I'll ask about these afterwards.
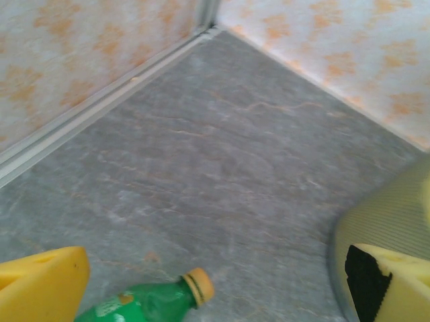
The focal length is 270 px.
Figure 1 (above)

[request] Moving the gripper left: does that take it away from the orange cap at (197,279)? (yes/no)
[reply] no
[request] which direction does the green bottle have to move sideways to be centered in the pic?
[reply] right
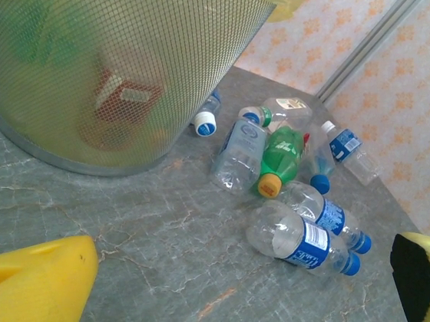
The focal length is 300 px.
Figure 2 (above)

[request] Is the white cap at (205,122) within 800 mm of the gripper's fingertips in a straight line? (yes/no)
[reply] yes
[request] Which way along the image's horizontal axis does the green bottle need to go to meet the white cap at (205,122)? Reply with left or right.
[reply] left
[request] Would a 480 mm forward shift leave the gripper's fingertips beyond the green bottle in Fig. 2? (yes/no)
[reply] yes
